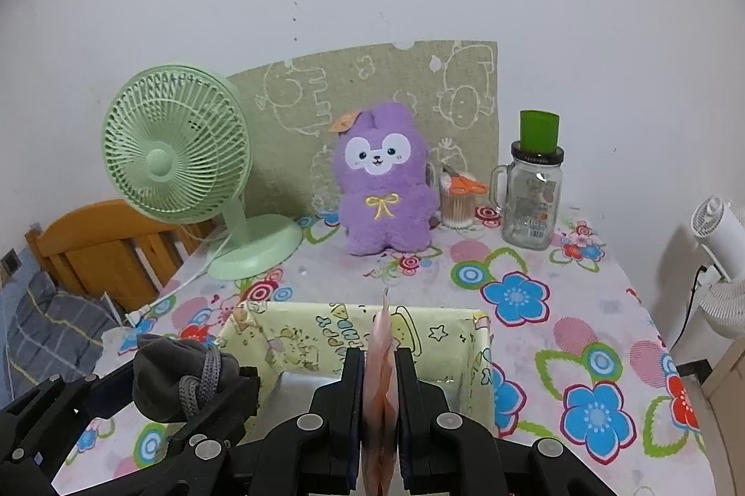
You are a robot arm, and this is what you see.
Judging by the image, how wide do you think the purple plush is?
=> About 12.1cm
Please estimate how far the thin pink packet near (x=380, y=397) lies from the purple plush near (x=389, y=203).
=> About 35.8cm
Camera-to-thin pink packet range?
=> About 9.0cm
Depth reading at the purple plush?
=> About 42.4cm
